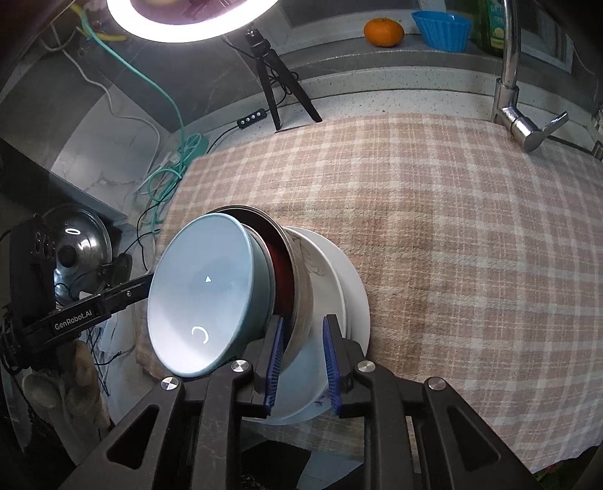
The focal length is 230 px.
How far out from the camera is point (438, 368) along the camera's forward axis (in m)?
0.17

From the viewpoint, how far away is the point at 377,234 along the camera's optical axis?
22.8 centimetres

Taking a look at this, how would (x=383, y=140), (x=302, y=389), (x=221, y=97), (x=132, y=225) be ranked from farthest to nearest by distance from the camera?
(x=132, y=225) → (x=221, y=97) → (x=383, y=140) → (x=302, y=389)

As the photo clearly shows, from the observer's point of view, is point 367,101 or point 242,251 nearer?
point 242,251

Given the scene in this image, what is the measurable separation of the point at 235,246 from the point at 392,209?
6.69 inches

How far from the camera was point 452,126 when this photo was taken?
0.741 feet

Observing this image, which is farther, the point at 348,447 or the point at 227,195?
the point at 227,195

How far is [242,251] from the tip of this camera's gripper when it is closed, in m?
0.06

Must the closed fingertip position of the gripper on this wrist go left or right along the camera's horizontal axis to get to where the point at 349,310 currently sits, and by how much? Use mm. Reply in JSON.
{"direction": "right", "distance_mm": 37}

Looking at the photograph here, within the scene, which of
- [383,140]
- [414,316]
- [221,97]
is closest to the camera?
[414,316]

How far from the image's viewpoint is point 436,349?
0.568 feet

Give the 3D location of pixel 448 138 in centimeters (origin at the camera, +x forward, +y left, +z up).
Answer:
(22.8, -19.0, 16.1)

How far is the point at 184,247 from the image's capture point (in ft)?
0.52

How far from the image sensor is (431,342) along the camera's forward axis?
17.7cm

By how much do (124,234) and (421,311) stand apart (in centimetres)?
76.0

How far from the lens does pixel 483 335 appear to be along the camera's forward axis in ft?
0.52

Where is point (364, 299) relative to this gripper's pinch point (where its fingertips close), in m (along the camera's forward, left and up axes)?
(0.058, -0.050, 0.005)

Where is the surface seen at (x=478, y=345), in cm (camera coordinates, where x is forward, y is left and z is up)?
(15.6, -15.9, -7.6)

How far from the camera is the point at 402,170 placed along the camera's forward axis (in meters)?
0.24

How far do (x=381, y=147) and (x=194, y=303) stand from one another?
0.890ft

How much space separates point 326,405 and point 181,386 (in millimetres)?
147

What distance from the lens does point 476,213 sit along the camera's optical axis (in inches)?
7.48

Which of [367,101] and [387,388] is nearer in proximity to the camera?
[387,388]

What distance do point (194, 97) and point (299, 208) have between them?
1.527ft

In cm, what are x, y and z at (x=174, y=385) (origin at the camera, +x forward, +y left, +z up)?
(6.3, 4.4, -4.2)

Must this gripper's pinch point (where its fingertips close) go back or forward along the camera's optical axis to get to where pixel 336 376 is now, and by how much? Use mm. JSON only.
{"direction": "back", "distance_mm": 54}
